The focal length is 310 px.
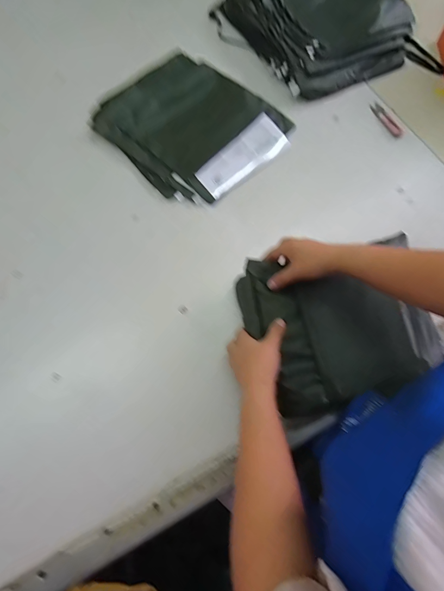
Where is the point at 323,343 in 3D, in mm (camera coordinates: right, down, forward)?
(156, 74, 483)

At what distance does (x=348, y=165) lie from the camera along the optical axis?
66.1 centimetres

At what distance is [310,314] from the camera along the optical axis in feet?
1.628

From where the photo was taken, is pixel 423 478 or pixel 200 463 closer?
pixel 423 478

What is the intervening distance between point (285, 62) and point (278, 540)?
861mm

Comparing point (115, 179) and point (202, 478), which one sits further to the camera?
point (115, 179)

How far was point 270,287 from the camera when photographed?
1.649 ft

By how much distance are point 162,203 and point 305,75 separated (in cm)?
42.3

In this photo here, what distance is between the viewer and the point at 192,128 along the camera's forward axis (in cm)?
69.0

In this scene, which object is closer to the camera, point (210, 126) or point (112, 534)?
point (112, 534)

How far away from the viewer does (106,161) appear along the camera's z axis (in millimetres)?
668

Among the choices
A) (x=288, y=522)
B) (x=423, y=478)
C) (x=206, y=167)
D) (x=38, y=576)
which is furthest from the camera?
(x=206, y=167)

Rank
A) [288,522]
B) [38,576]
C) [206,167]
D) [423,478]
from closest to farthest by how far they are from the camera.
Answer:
[423,478] → [288,522] → [38,576] → [206,167]

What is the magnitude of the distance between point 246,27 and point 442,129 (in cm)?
51.5

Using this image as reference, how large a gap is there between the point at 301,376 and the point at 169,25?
0.919 meters

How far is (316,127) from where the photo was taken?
2.256 feet

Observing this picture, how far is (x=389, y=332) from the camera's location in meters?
0.488

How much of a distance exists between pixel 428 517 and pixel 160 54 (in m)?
0.967

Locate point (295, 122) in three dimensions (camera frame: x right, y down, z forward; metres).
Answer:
(0.162, -0.379, 0.688)

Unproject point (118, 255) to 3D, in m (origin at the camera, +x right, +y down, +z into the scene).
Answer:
(-0.205, -0.079, 0.622)

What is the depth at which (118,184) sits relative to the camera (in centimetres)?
64.9

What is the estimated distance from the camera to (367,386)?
46.0cm

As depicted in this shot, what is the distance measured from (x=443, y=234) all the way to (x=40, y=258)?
808 millimetres
